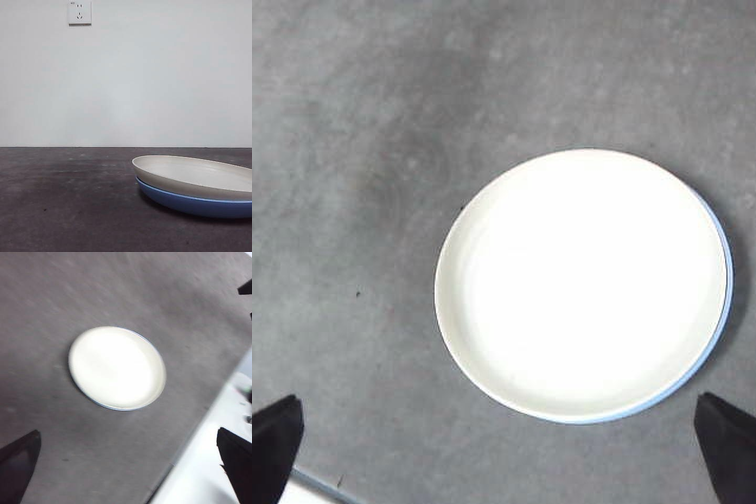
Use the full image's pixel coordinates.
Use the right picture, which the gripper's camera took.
The scene depth at the white plate at pixel (583,283) is 39.6cm.
The real-world width of the white plate at pixel (583,283) is close to 21.6cm.
